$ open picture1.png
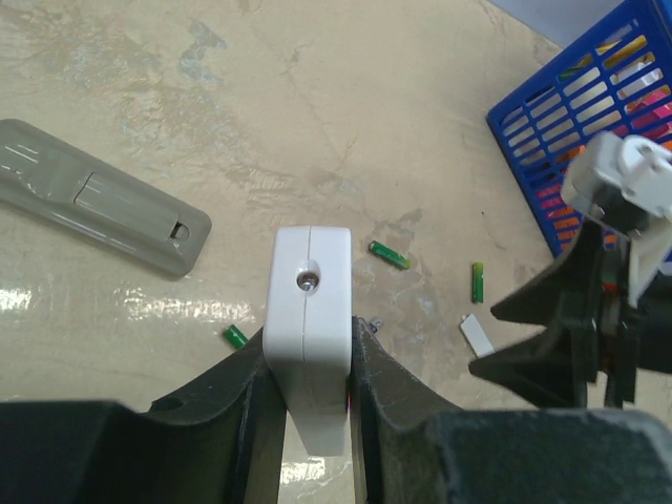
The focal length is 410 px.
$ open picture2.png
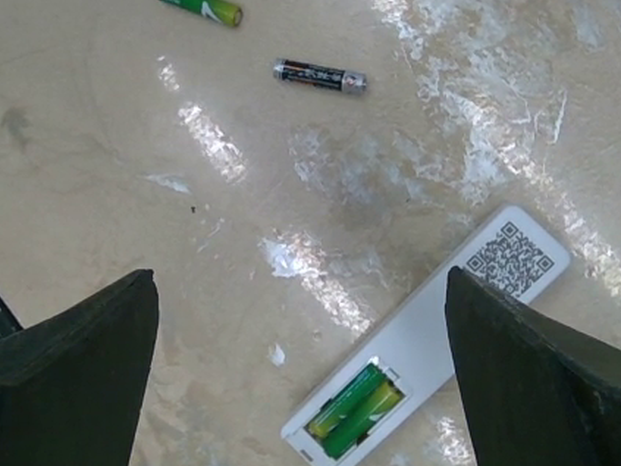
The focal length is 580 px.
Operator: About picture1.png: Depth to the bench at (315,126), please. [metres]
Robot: Estimated at 0.373 metres.
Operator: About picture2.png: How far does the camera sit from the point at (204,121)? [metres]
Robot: Around 0.281 metres.
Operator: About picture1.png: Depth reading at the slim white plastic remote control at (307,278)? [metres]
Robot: 0.098 metres or so.
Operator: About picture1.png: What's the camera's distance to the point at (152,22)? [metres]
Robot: It's about 0.313 metres away.
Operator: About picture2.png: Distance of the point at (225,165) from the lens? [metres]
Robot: That's 0.281 metres.
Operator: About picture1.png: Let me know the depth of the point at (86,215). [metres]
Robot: About 0.240 metres from the camera.
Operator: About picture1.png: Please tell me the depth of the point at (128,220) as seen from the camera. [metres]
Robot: It's 0.250 metres away.
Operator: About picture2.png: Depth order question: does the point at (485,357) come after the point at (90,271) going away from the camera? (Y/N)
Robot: N.
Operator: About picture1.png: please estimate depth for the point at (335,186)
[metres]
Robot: Its depth is about 0.368 metres.
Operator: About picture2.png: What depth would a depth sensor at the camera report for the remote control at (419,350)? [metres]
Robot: 0.252 metres from the camera.
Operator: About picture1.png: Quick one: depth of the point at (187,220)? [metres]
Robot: Close to 0.269 metres.
